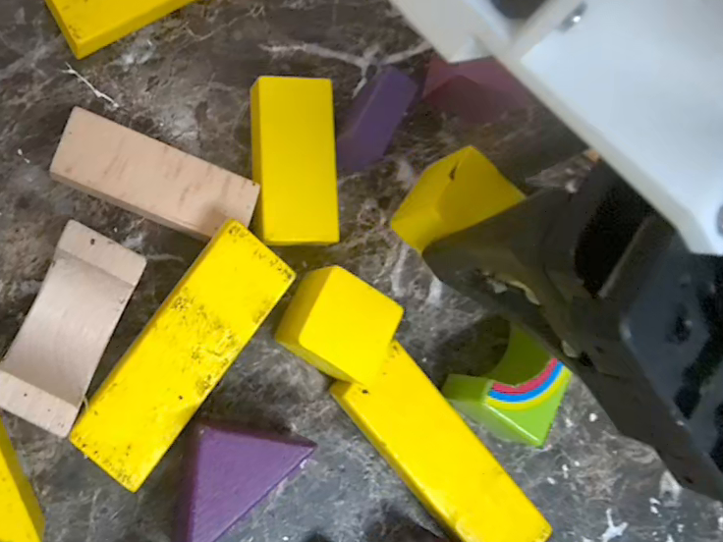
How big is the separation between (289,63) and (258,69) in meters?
0.014

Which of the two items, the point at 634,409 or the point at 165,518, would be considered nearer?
the point at 634,409

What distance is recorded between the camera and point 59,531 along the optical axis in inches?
8.68

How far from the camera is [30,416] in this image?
193 mm

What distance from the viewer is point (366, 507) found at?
26.8 cm

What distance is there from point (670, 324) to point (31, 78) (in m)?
0.212

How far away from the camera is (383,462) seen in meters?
0.272

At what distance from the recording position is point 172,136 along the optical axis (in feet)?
0.806

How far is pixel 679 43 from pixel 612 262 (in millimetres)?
49

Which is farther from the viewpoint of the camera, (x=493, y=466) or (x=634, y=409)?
(x=493, y=466)

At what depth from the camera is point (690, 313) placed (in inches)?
6.48

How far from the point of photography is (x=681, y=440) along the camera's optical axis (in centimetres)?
17.1

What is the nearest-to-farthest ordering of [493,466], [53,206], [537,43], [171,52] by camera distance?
[537,43], [53,206], [171,52], [493,466]

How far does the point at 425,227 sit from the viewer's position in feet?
0.823

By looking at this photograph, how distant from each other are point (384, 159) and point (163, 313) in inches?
4.51

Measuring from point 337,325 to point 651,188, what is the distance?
11.2 cm

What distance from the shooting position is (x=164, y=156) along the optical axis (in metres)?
0.230

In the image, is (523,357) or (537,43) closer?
(537,43)

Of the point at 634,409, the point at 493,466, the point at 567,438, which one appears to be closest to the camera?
the point at 634,409

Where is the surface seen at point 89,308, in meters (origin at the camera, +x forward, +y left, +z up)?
(0.218, 0.095, -0.013)

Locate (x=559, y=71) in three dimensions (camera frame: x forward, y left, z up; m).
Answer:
(0.153, -0.040, 0.041)

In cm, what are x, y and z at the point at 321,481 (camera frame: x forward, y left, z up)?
(26.1, 1.8, -7.4)

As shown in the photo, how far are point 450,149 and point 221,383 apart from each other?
134 mm
